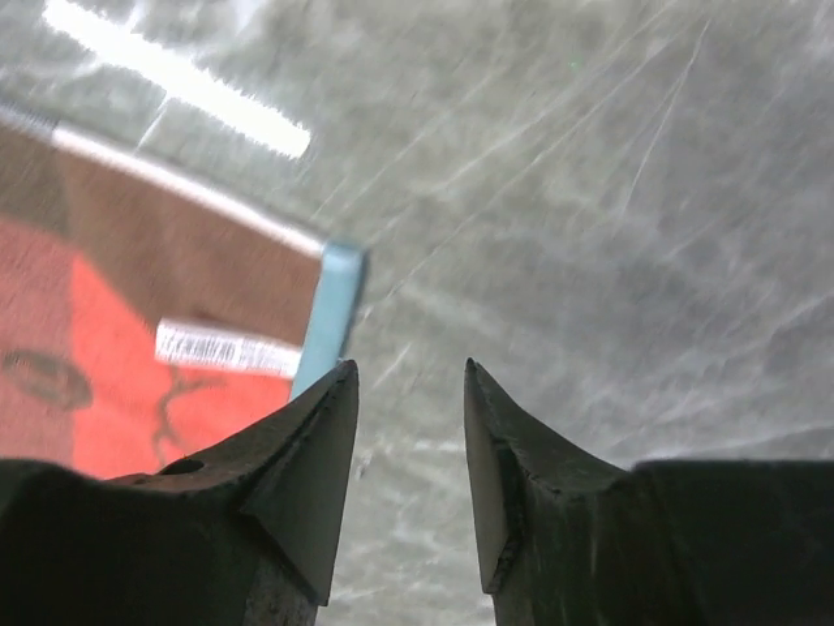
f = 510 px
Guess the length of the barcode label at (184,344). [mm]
Probably 57 mm.
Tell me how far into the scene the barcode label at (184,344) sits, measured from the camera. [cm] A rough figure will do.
Maybe 21 cm.
